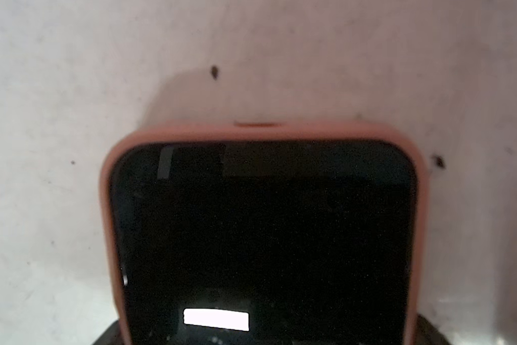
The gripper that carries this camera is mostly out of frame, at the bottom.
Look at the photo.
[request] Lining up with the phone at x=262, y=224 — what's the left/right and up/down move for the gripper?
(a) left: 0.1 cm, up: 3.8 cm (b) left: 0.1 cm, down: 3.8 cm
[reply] a
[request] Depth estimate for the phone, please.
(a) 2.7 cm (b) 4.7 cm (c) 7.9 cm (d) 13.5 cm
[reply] c
